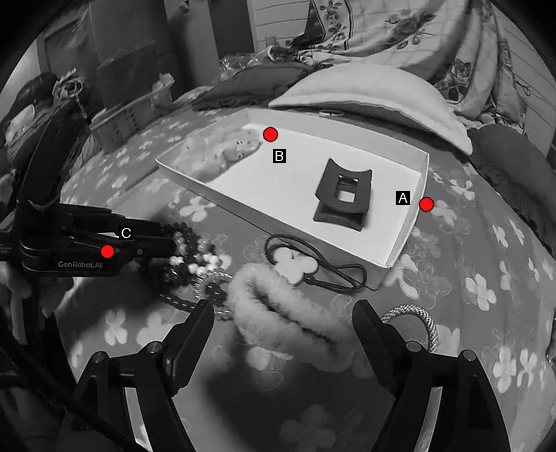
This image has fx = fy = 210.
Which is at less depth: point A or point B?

point A

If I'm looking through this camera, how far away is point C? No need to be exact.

10 cm

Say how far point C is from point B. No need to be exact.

31 cm

